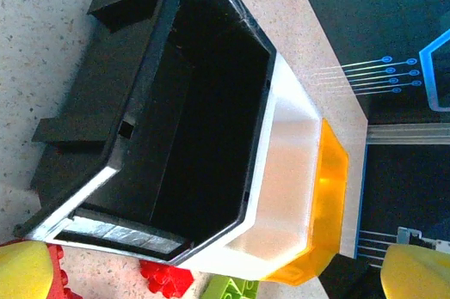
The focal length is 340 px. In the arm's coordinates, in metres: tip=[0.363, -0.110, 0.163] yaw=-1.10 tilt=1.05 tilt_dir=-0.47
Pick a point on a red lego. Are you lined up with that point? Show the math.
Red lego: pixel (173, 281)
Spot straight below the gripper: (44, 221)
Gap right in the image ≈ 0.112 m
Gap up in the image ≈ -0.064 m
Image right, in the arm's axes = (cos(yaw), sin(yaw)) = (cos(-1.10), sin(-1.10)) = (0.454, -0.891)
Image up, in the arm's axes = (-sin(yaw), cos(yaw)) = (0.891, 0.454)
Move = gap right × image right + gap up × image up = 0.112 × (0.454, -0.891) + (-0.064) × (0.891, 0.454) = (-0.006, -0.129) m
New position = tip + move = (0.363, -0.110) + (-0.006, -0.129) = (0.357, -0.239) m
Distance to move = √((-0.006)² + (-0.129)²) = 0.129 m
Lined up (within 0.02 m)? 0.129 ≥ 0.02, so no
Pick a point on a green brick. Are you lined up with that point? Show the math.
Green brick: pixel (221, 298)
Spot straight below the gripper: (44, 221)
Gap right in the image ≈ 0.184 m
Gap up in the image ≈ -0.101 m
Image right, in the arm's axes = (cos(yaw), sin(yaw)) = (cos(-1.10), sin(-1.10)) = (0.454, -0.891)
Image up, in the arm's axes = (-sin(yaw), cos(yaw)) = (0.891, 0.454)
Move = gap right × image right + gap up × image up = 0.184 × (0.454, -0.891) + (-0.101) × (0.891, 0.454) = (-0.006, -0.210) m
New position = tip + move = (0.363, -0.110) + (-0.006, -0.210) = (0.357, -0.320) m
Distance to move = √((-0.006)² + (-0.210)²) = 0.210 m
Lined up (within 0.02 m)? 0.210 ≥ 0.02, so no
